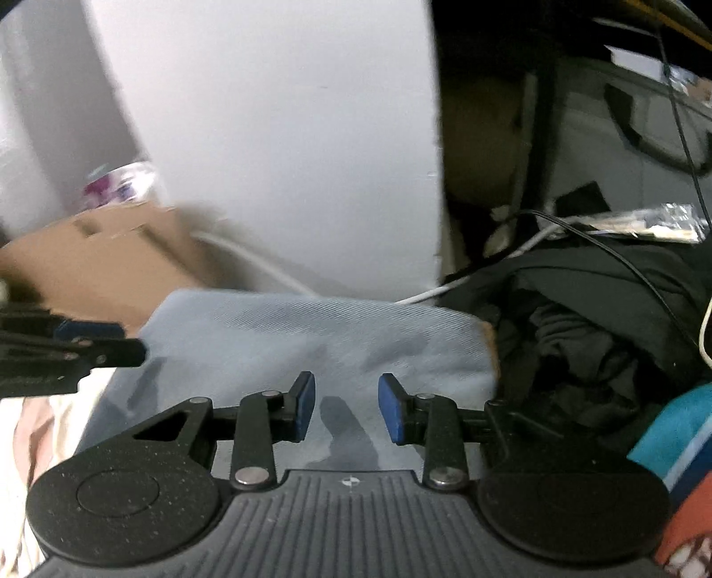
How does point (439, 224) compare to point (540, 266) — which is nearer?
point (540, 266)

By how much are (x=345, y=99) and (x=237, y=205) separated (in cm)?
12.4

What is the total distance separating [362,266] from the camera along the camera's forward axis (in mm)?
286

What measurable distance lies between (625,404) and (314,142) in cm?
26.9

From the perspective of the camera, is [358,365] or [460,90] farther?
[460,90]

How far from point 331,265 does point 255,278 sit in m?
0.078

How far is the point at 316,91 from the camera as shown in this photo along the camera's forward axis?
179 mm

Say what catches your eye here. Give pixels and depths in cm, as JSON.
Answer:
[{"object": "foam board", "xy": [289, 134], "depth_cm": 20.4}, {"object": "garment", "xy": [312, 338], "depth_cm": 17.9}]

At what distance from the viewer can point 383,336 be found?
0.179 metres

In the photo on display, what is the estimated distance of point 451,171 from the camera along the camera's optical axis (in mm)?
450

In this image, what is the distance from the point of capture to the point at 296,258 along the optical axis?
0.945 ft

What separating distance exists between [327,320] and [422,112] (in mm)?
141

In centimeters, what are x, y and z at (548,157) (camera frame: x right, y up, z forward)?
(24.0, 17.9, 32.7)

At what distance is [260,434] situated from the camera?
71mm

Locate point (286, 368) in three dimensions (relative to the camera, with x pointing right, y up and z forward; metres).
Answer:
(-0.032, -0.031, 0.160)

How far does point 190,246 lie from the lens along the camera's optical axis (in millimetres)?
261

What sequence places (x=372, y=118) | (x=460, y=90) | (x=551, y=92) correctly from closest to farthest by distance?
(x=372, y=118) → (x=551, y=92) → (x=460, y=90)

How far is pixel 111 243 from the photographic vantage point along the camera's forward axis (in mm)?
235
